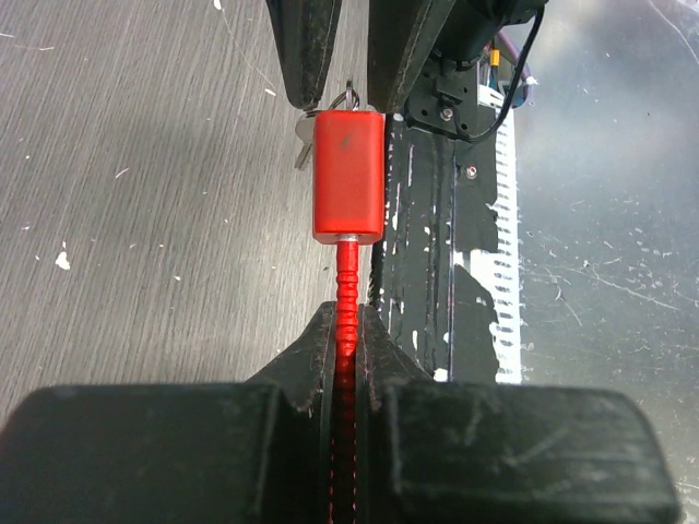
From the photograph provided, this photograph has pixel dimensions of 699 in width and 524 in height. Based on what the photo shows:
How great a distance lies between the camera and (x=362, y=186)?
103 mm

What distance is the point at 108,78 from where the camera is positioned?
282mm

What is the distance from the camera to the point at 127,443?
32mm

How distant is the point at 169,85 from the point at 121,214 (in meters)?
0.101

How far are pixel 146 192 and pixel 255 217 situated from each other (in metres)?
0.070

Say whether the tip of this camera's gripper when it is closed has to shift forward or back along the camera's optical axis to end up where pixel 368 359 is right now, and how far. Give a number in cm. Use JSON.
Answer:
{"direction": "back", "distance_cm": 5.6}

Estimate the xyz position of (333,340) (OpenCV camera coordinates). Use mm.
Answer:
(-4, 19, 107)

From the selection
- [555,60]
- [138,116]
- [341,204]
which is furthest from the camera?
[555,60]

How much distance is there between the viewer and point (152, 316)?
25.5cm

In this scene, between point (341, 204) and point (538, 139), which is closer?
point (341, 204)

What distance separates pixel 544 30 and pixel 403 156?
0.898 feet

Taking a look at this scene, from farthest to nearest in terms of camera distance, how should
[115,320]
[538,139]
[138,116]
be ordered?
1. [538,139]
2. [138,116]
3. [115,320]

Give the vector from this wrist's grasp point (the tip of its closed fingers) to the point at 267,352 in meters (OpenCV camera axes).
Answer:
(-0.051, 0.039, 0.124)

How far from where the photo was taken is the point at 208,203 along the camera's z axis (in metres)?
0.285

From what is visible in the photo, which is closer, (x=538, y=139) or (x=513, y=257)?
(x=513, y=257)

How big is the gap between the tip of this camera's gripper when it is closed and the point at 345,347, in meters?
0.046

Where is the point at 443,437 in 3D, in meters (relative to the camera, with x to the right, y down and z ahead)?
(0.007, 0.013, 0.032)

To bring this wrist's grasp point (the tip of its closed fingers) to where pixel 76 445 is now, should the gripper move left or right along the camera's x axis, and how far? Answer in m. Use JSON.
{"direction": "left", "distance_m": 0.018}

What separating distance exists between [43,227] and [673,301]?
54.1 centimetres

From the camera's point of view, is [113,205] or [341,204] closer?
[341,204]

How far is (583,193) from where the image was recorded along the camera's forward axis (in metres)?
0.422

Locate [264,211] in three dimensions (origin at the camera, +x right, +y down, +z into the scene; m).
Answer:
(-0.059, -0.037, 0.298)

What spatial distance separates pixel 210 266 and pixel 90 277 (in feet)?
0.223

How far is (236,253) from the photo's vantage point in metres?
0.283

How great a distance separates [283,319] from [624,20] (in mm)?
587

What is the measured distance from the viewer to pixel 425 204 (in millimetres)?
349

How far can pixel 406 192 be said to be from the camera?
347 millimetres
